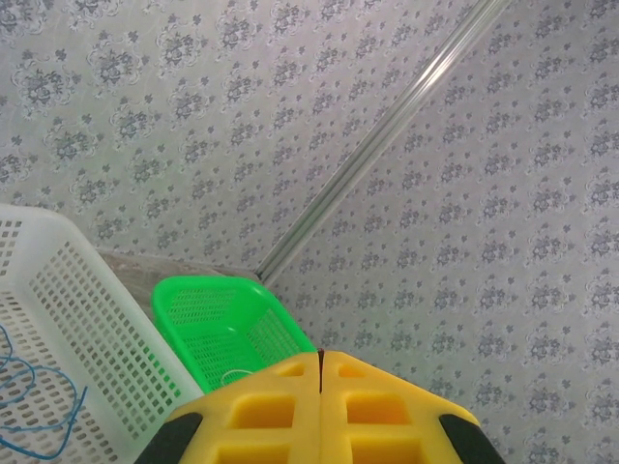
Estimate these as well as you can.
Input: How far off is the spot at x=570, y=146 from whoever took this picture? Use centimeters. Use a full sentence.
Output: The spot at x=570, y=146 has a depth from the camera of 67 cm.
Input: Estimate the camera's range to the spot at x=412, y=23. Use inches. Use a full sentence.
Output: Looking through the camera, the spot at x=412, y=23 is about 29 in away.
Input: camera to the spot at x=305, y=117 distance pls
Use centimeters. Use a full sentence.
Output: The spot at x=305, y=117 has a depth from the camera of 74 cm.
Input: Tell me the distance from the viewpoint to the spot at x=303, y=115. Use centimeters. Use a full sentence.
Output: The depth of the spot at x=303, y=115 is 73 cm.
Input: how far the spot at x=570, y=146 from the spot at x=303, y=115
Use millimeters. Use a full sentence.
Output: The distance separating the spot at x=570, y=146 and the spot at x=303, y=115 is roughly 490 mm.
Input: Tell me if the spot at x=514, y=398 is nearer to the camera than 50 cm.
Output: nope
